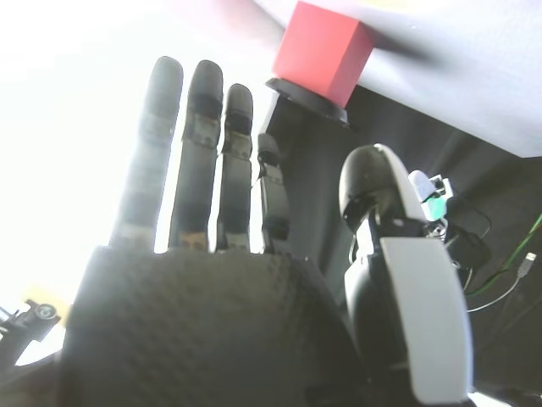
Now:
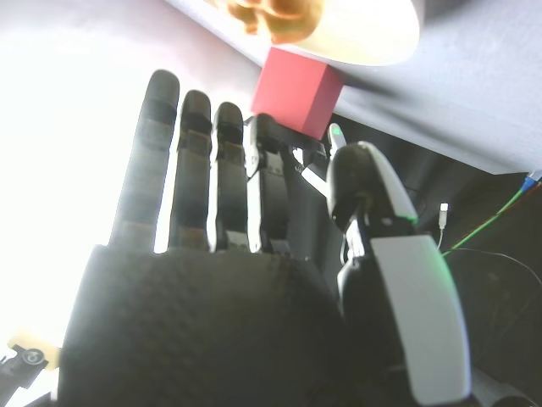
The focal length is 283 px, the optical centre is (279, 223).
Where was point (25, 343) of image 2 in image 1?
[38, 298]
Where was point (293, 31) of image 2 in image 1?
out of view
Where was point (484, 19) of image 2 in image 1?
out of view
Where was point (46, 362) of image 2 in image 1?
[58, 318]
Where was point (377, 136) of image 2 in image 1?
[402, 112]
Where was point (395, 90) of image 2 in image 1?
[431, 53]
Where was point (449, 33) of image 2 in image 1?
out of view
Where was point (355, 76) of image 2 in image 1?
[388, 36]
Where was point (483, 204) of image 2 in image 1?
[508, 189]
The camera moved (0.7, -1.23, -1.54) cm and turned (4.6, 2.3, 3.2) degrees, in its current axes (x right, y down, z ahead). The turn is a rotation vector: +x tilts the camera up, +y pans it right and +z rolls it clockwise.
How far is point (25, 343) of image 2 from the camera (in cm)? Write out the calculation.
Match in image 1: (38, 298)
Lens distortion: too large to triangulate
Depth ≈ 35.1 cm
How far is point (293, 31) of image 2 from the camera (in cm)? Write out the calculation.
Match in image 1: out of view, so can't triangulate
Depth ≈ 18.6 cm
